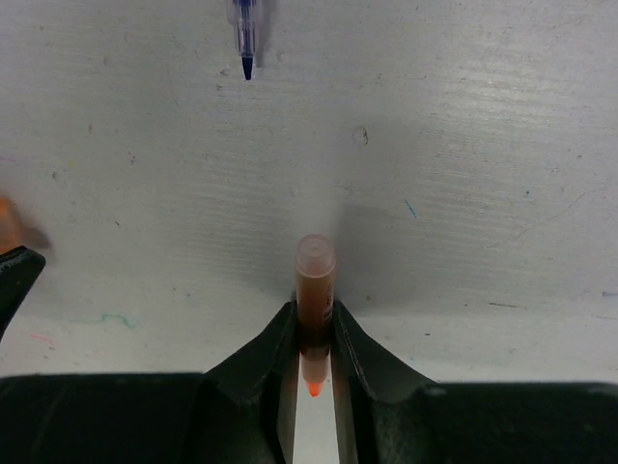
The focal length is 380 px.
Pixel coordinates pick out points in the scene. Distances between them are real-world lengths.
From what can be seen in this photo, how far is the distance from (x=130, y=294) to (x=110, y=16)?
0.111 meters

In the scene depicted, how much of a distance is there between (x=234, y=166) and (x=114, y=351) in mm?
145

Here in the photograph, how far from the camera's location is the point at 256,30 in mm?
87

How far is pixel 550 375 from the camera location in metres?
0.159

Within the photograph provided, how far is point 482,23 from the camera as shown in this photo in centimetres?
8.0

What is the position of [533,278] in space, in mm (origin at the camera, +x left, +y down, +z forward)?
(-72, 13, 125)

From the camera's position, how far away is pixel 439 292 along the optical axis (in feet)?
0.444

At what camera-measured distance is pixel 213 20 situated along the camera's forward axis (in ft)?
0.285

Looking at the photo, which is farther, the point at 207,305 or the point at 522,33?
the point at 207,305

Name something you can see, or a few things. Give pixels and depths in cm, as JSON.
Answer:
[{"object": "bare-tipped pen", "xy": [316, 266], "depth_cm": 10.5}]

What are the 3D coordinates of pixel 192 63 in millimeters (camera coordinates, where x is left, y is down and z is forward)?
(31, -44, 94)

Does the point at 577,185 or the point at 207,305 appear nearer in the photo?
the point at 577,185

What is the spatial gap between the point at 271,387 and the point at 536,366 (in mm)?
132

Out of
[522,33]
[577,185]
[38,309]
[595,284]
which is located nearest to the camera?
[522,33]

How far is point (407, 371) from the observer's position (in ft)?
0.282

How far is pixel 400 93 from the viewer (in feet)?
0.301

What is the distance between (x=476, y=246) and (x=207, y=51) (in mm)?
95

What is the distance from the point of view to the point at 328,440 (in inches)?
9.29
